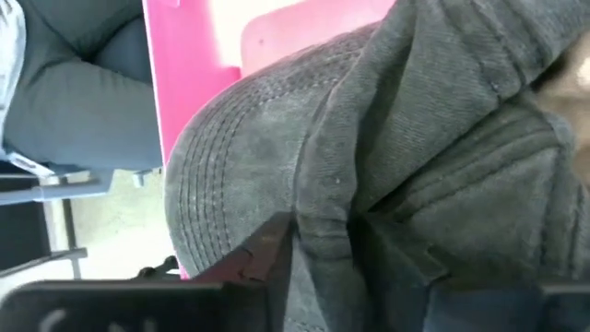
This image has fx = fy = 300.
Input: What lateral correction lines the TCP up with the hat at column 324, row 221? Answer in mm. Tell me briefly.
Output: From here, 2 millimeters to the left.
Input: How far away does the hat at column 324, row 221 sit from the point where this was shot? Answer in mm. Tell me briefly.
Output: Close to 91 millimeters.
